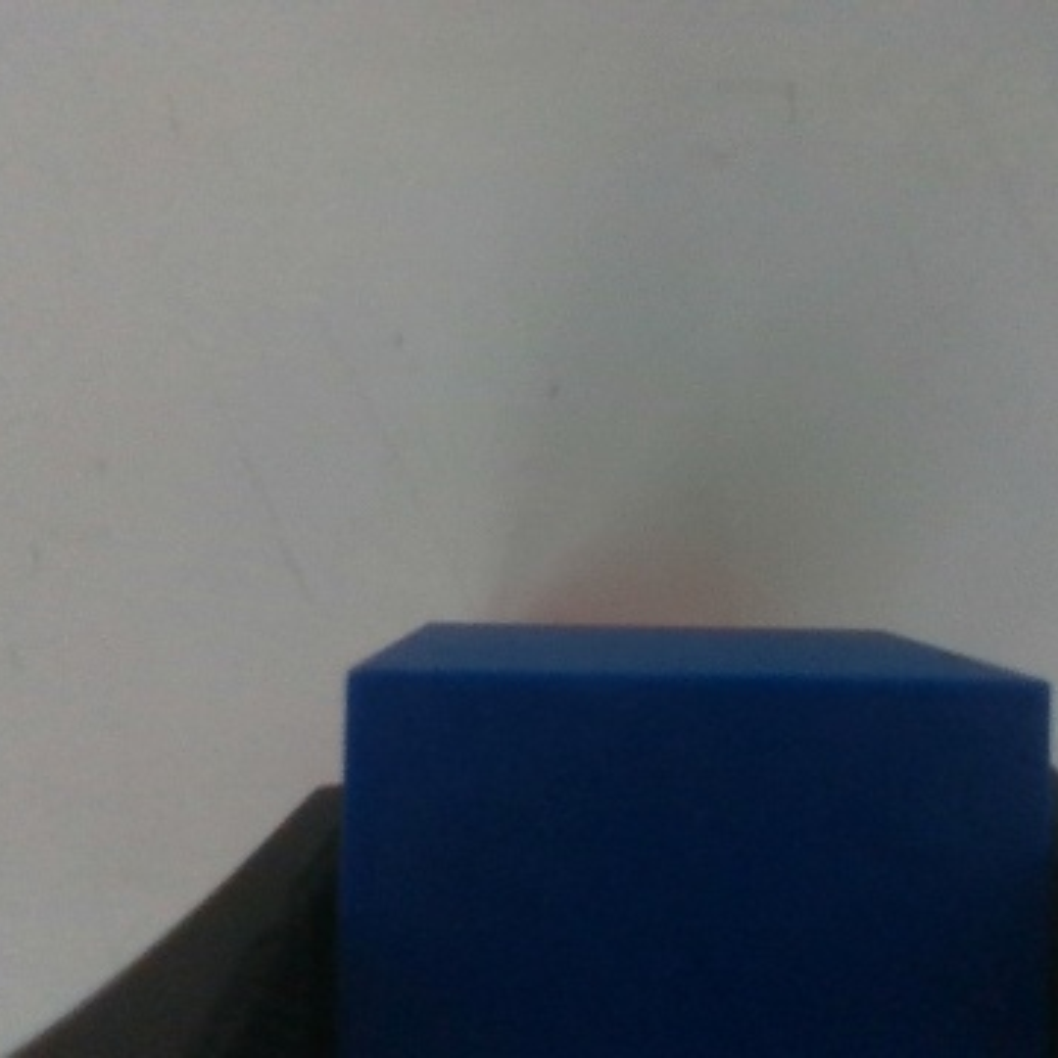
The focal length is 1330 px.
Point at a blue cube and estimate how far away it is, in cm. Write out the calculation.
Position in the image: (700, 824)
Opposite edges: (342, 840), (1047, 840)
Apparent span = 1047 - 342 = 705 px
Real span: about 5.3 cm
Depth = focal length * real span / apparent span = 1330 * 5.3 / 705 = 10.0 cm
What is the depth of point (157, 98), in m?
0.24
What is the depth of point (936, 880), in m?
0.11
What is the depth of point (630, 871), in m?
0.11
